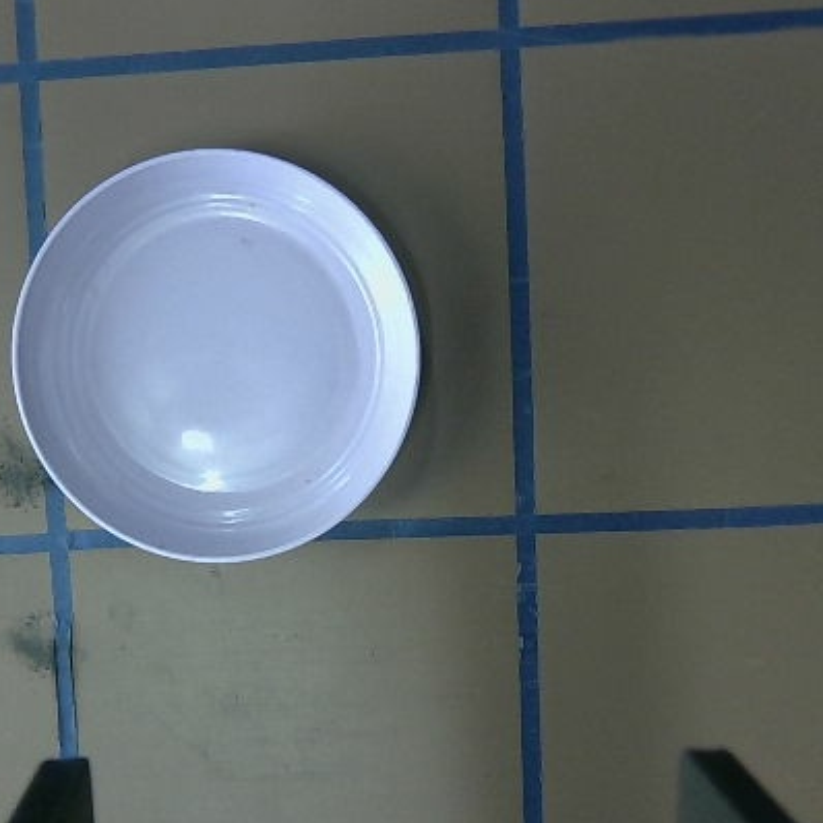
The real-world width of the lavender plate @ 216,352 is close to 20 centimeters.
Looking through the camera, the lavender plate @ 216,352 is about 48 centimeters away.
